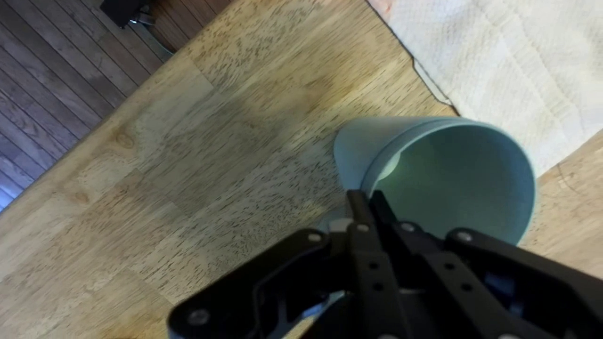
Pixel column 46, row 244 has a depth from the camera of 318 mm.
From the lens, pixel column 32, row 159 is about 1230 mm away.
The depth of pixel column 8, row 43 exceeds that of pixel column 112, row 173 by 794 mm.
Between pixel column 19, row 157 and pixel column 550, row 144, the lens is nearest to pixel column 550, row 144.
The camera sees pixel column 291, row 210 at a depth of 324 mm.
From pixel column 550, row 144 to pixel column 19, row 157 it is 1533 mm.
